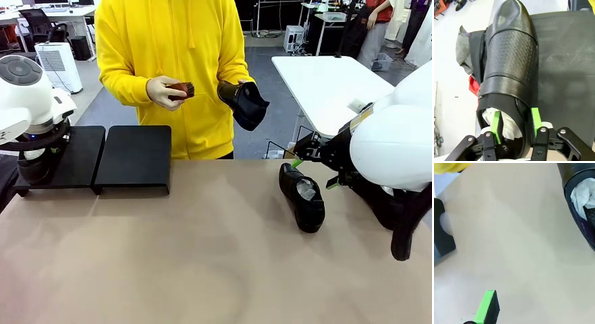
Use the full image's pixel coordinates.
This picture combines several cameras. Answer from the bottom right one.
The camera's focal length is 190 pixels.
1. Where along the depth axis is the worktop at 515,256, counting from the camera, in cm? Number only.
41.4
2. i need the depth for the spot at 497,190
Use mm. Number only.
430
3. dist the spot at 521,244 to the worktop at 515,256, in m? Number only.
0.032
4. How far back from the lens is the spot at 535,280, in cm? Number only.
39.1
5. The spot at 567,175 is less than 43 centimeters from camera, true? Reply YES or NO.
YES.
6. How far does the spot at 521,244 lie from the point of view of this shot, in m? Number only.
0.402
